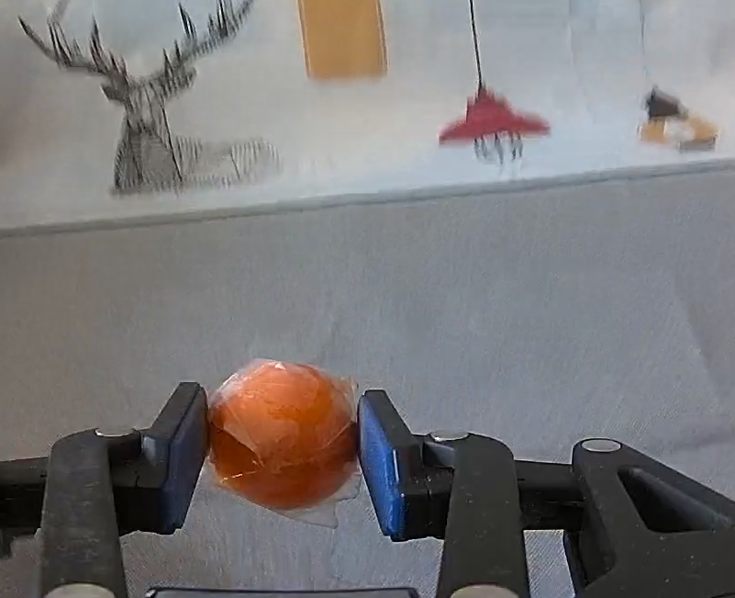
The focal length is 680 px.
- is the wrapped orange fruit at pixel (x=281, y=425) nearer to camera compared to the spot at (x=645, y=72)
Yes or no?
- Yes
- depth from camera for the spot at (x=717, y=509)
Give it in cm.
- 7.6 cm
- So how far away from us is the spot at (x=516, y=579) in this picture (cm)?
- 6.6 cm
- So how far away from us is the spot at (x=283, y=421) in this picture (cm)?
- 13.0 cm
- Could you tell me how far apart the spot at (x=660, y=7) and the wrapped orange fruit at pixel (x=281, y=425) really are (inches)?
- 19.0 in
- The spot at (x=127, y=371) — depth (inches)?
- 13.3 in
